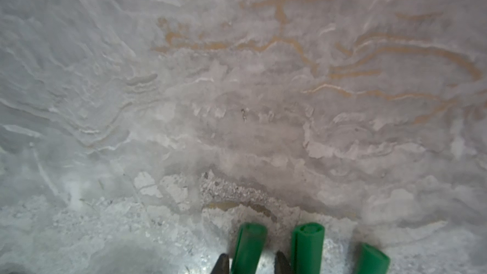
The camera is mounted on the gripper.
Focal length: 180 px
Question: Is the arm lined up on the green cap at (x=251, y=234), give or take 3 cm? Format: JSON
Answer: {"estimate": true}

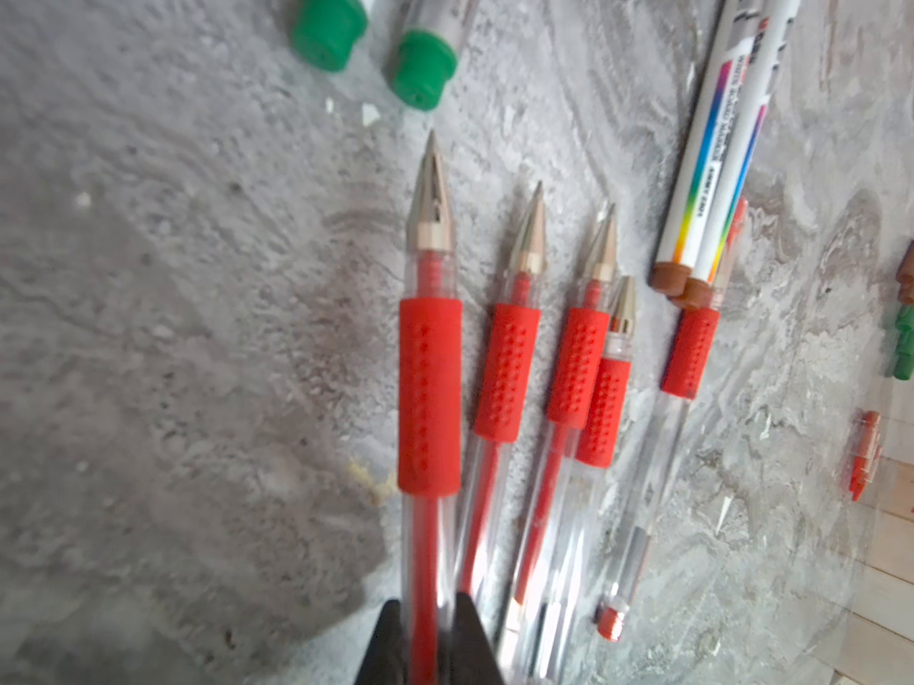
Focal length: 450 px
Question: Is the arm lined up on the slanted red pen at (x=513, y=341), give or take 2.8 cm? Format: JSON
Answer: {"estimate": false}

